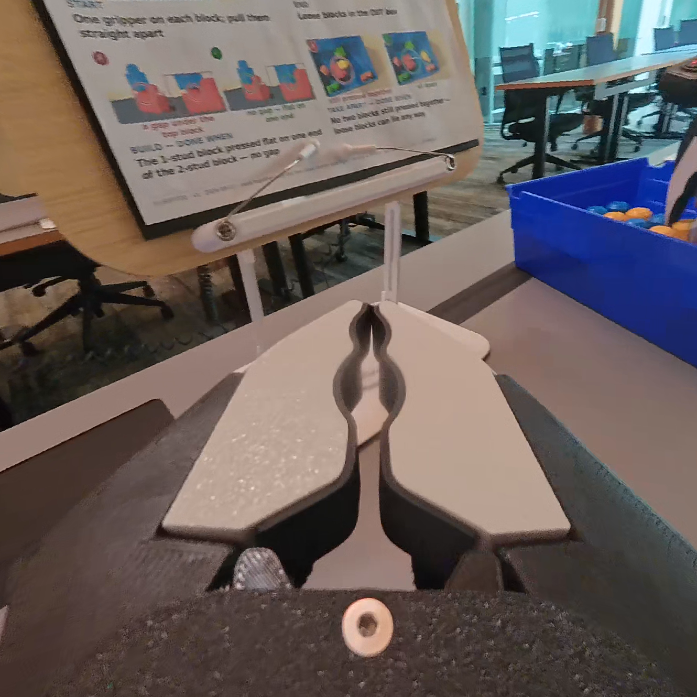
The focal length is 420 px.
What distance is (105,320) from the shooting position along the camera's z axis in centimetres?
230.4

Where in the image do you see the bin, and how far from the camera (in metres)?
(634, 269), 0.350 metres

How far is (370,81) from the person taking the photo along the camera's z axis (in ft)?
1.00

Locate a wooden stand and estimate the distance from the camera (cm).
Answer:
(66, 174), 22.7 cm

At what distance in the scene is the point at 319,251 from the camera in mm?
2720

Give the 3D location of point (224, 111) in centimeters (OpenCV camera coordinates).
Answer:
(-7.4, -14.6, 25.9)

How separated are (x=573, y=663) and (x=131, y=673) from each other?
48 mm

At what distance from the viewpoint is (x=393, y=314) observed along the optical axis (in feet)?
0.38

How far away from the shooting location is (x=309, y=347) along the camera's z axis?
10.4 centimetres

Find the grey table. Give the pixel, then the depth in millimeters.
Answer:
(634,459), 270 millimeters

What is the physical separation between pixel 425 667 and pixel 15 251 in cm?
152.4

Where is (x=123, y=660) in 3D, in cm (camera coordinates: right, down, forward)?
(-2.4, 3.4, 4.9)

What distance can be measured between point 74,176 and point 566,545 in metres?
0.27

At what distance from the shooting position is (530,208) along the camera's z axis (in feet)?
1.51

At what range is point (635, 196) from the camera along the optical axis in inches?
21.15

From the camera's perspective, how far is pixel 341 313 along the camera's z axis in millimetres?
117

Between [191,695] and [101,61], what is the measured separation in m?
0.28
